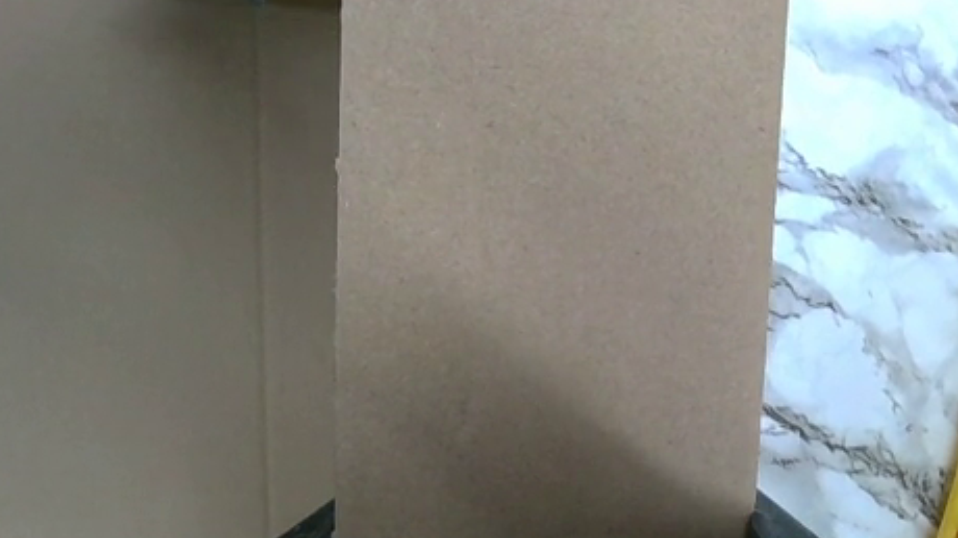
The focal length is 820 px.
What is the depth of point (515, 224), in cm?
10.9
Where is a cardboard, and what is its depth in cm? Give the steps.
Pixel: (561, 53)
Opposite edges: (337, 377), (758, 391)
Span in the image = √((758 - 337)² + (391 - 377)²) = 421 px
True span ≈ 5.8 cm
Depth = focal length · true span / span in the image = 820 · 5.8 / 421 = 11.3 cm
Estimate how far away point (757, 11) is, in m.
0.111
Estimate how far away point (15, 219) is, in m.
0.239
